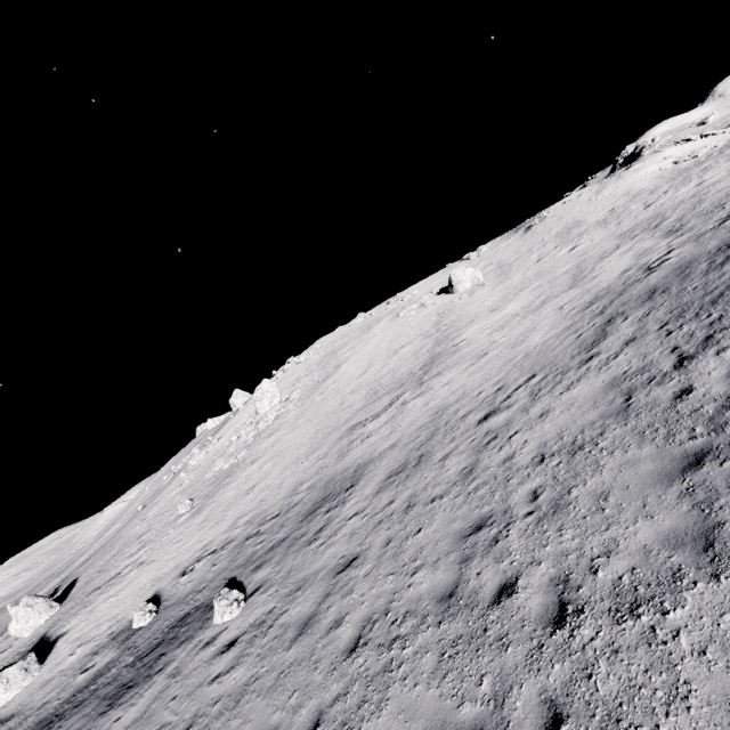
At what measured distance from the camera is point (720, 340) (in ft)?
28.9

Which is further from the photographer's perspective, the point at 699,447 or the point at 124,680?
the point at 124,680

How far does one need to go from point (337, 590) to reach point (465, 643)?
441cm

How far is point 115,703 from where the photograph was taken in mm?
11133

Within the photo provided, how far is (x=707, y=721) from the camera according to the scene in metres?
3.54

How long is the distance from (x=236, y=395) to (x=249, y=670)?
5374 cm

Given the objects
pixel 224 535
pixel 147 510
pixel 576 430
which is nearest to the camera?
pixel 576 430

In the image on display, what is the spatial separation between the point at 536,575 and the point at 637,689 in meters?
2.10

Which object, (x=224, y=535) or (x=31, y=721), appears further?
(x=224, y=535)

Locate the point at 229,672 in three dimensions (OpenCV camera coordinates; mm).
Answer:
(-3350, 7619, 9047)

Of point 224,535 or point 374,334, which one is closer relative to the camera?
point 224,535

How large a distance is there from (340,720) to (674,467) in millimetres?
7112

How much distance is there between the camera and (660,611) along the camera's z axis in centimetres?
460

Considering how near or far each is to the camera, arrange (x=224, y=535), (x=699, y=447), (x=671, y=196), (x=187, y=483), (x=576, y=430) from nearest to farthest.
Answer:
(x=699, y=447) → (x=576, y=430) → (x=224, y=535) → (x=671, y=196) → (x=187, y=483)

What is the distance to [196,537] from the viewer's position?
21.8m

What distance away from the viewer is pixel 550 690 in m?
4.57

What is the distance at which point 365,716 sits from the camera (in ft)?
19.0

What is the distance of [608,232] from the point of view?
2698 centimetres

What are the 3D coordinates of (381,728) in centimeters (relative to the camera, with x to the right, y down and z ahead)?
(25, 544, 546)

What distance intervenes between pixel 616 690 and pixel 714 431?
4838 mm

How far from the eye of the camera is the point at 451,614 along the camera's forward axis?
6.54 m

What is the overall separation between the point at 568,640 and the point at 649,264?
706 inches

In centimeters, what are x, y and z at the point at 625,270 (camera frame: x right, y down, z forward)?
(1289, -465, 1805)
